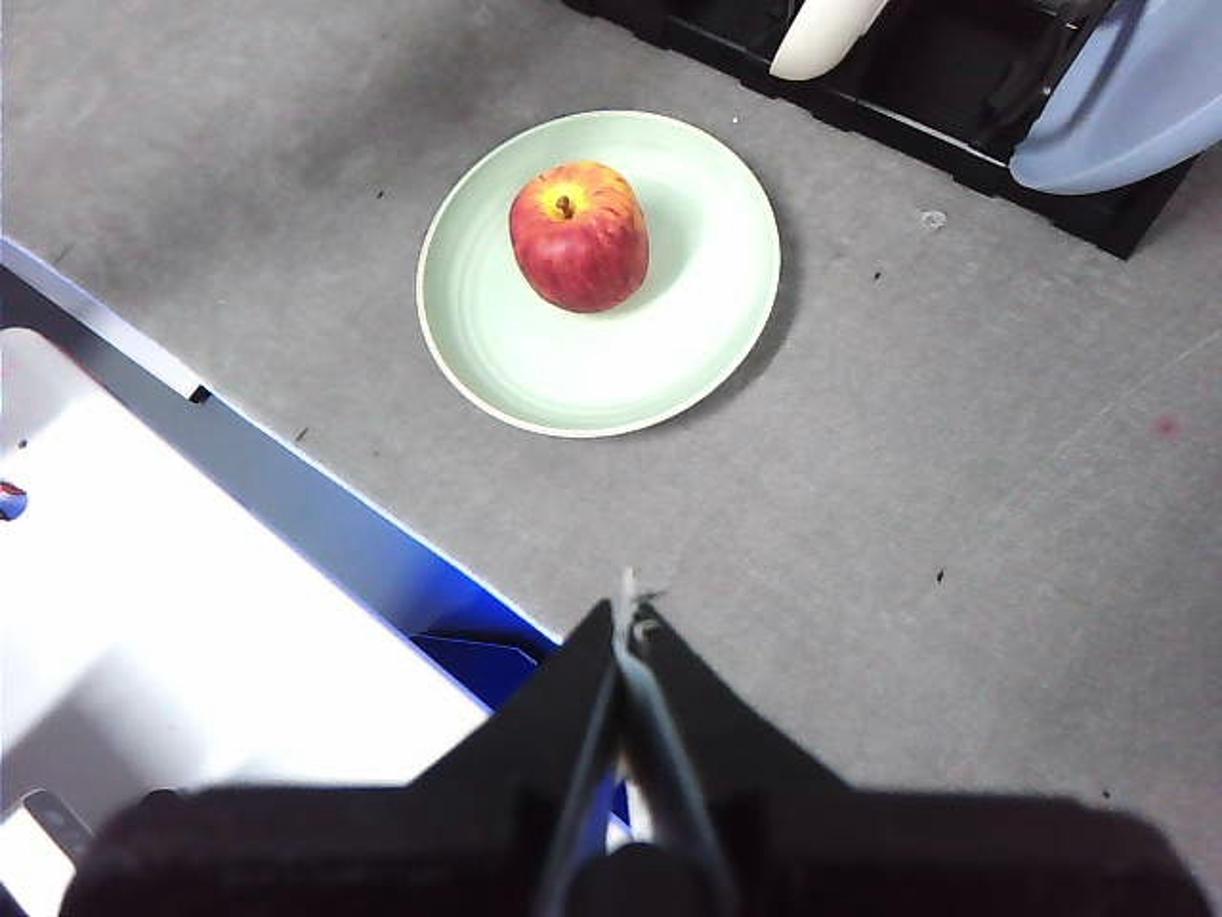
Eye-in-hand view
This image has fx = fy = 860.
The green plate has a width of 20 centimeters.
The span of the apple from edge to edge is 7 centimeters.
